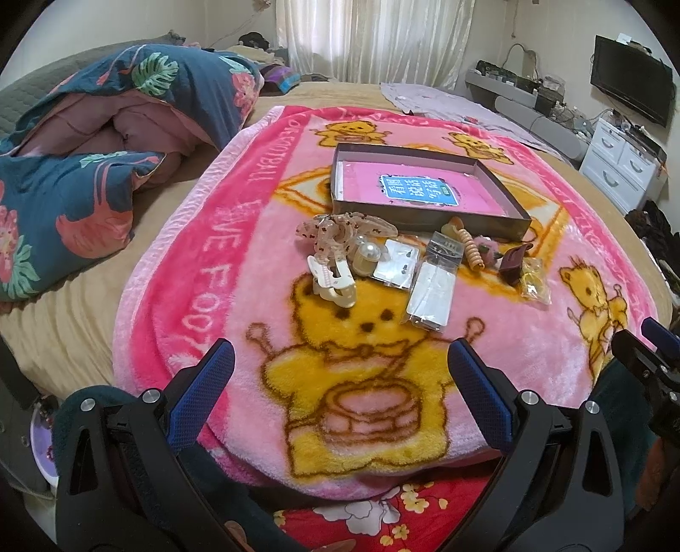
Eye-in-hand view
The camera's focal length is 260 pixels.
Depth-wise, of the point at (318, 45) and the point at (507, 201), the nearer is the point at (507, 201).
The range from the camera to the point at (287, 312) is 24.0 cm.
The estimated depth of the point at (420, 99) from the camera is 106.5 cm.
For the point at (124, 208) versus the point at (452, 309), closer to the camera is the point at (452, 309).
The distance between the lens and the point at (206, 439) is 16.6 cm.
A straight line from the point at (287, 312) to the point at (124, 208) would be 32.9 cm long.
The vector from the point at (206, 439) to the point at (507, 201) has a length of 52.8 cm.
